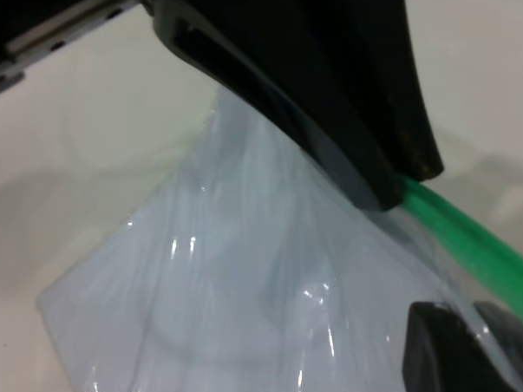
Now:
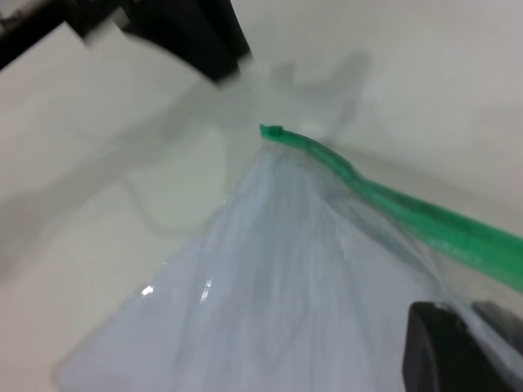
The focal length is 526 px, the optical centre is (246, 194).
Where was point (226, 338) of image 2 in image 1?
[286, 279]
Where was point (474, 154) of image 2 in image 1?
out of view
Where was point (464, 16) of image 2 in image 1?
out of view
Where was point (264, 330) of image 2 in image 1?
[328, 275]
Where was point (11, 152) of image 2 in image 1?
[54, 65]
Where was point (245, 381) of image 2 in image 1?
[305, 325]
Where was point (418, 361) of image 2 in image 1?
on the gripper
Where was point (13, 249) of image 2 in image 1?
[56, 166]
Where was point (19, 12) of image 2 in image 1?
out of view
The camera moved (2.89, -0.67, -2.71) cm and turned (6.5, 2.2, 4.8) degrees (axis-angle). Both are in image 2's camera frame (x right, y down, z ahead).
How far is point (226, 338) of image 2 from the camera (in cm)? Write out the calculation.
Same point in image 1: (286, 279)
Lens distortion: small
Corrected for the turn = (286, 279) rotated by (-6.5, -2.2, -4.8) degrees = (276, 338)
Parallax in x = 276 - 226 = 50 px
Pixels from centre = 276 - 246 = 30 px
Depth = (focal length * move right - pixels from centre * move ahead) / parallax = (526 * 2.89 - 30 * (-2.71)) / 50 = (1520.14 - (-81.3)) / 50 = 1601.44 / 50 = 32.0 cm
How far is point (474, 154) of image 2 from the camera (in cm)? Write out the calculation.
Same point in image 1: out of view, so can't triangulate
Depth by eye ~ 33.2 cm
